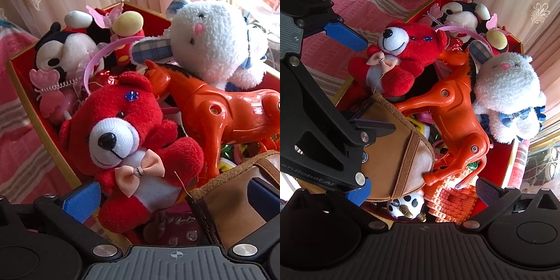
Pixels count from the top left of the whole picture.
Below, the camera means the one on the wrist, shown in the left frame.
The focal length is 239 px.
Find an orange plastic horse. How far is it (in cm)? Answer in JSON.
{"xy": [232, 112], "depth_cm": 19.4}
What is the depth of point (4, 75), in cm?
46.9
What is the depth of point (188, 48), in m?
0.22
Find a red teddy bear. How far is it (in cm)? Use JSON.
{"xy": [130, 137], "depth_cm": 15.2}
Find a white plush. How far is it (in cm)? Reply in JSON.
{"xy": [213, 42], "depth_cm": 20.2}
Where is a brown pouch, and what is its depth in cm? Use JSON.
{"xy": [232, 201], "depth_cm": 15.0}
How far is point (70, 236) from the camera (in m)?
0.06
